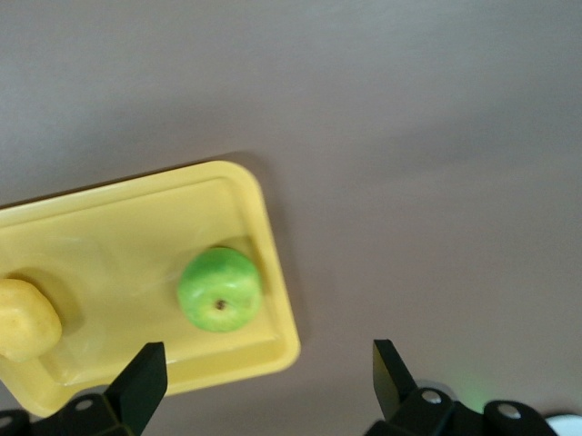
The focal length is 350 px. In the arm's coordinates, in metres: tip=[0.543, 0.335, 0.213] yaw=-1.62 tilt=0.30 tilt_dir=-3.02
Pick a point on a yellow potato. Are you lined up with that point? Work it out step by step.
Yellow potato: at (31, 329)
Going straight down, the gripper lands at: (268, 194)
Gap right in the picture ≈ -0.238 m
Gap up in the picture ≈ -0.114 m
Picture right, in the arm's axes = (cos(yaw), sin(yaw)) = (cos(-1.62), sin(-1.62)) = (-0.049, -0.999)
Picture up, in the arm's axes = (-sin(yaw), cos(yaw)) = (0.999, -0.049)
Move = gap right · picture right + gap up · picture up = -0.238 · (-0.049, -0.999) + (-0.114) · (0.999, -0.049) = (-0.102, 0.243) m
Target = tip + move = (0.543, 0.335) + (-0.102, 0.243) = (0.441, 0.578) m
Distance to move = √((-0.102)² + 0.243²) = 0.264 m
Lined up (within 0.02 m)? 0.264 ≥ 0.02, so no
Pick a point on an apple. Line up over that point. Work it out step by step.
Apple: at (219, 288)
Going straight down, the gripper lands at: (268, 194)
Gap right in the picture ≈ -0.048 m
Gap up in the picture ≈ -0.066 m
Picture right, in the arm's axes = (cos(yaw), sin(yaw)) = (cos(-1.62), sin(-1.62)) = (-0.049, -0.999)
Picture up, in the arm's axes = (-sin(yaw), cos(yaw)) = (0.999, -0.049)
Move = gap right · picture right + gap up · picture up = -0.048 · (-0.049, -0.999) + (-0.066) · (0.999, -0.049) = (-0.064, 0.051) m
Target = tip + move = (0.543, 0.335) + (-0.064, 0.051) = (0.479, 0.386) m
Distance to move = √((-0.064)² + 0.051²) = 0.082 m
Lined up already (within 0.02 m)? 0.082 ≥ 0.02, so no
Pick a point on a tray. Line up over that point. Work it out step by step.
Tray: at (105, 252)
Going straight down, the gripper lands at: (268, 194)
Gap right in the picture ≈ -0.172 m
Gap up in the picture ≈ -0.057 m
Picture right, in the arm's axes = (cos(yaw), sin(yaw)) = (cos(-1.62), sin(-1.62)) = (-0.049, -0.999)
Picture up, in the arm's axes = (-sin(yaw), cos(yaw)) = (0.999, -0.049)
Move = gap right · picture right + gap up · picture up = -0.172 · (-0.049, -0.999) + (-0.057) · (0.999, -0.049) = (-0.049, 0.175) m
Target = tip + move = (0.543, 0.335) + (-0.049, 0.175) = (0.494, 0.510) m
Distance to move = √((-0.049)² + 0.175²) = 0.182 m
Lined up already (within 0.02 m)? 0.182 ≥ 0.02, so no
